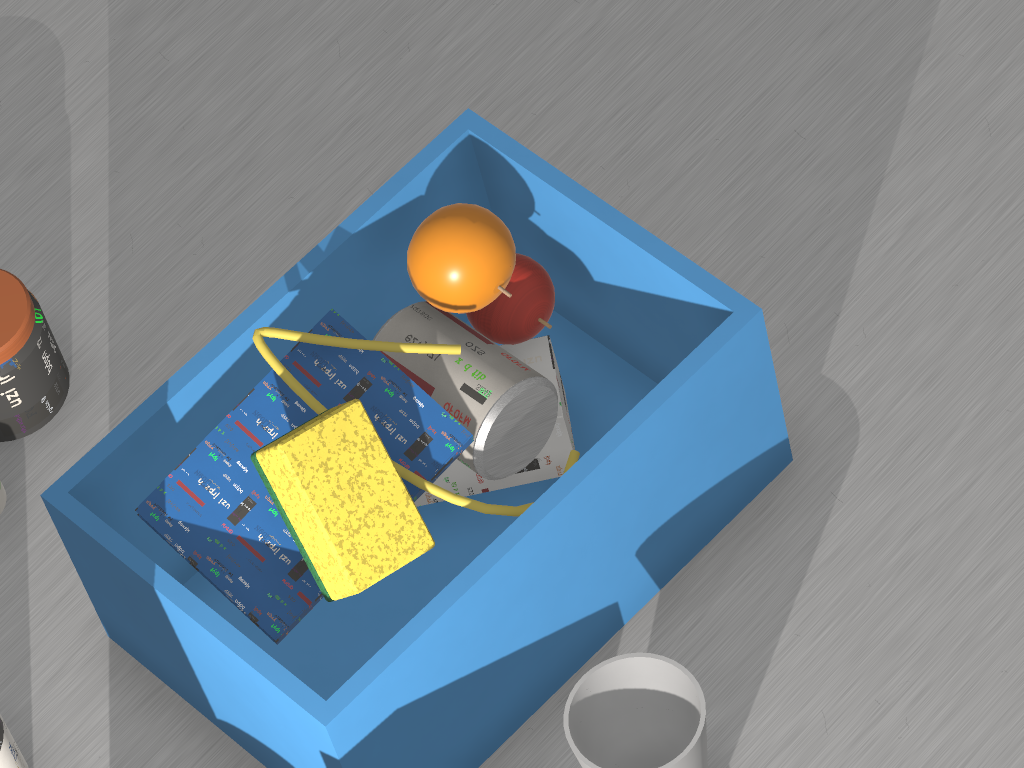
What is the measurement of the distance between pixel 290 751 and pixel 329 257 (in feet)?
1.05

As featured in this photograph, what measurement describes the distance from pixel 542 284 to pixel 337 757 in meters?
0.37

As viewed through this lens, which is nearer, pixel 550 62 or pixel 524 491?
pixel 524 491

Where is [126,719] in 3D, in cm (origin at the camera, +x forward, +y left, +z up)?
(264.6, 24.8, -21.6)

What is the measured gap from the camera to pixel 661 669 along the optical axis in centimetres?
247.6

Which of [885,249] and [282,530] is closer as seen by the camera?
[282,530]

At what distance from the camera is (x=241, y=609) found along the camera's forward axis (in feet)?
8.32

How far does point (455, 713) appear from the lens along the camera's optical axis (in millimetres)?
2523

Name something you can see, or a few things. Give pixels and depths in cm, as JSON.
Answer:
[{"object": "can", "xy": [477, 389], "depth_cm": 256.4}, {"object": "book", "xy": [235, 499], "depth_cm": 254.1}]

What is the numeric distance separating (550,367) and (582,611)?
6.98 inches

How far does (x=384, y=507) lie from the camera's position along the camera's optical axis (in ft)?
8.19

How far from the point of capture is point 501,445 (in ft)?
8.45

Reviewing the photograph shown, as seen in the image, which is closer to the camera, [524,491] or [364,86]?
[524,491]

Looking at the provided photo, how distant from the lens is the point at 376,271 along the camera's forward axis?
2.66 meters

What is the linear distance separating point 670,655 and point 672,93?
1.489ft

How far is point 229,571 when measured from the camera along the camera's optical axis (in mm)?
2529

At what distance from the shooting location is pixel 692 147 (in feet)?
9.29

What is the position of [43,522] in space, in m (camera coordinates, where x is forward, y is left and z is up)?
(2.745, 0.312, -0.092)
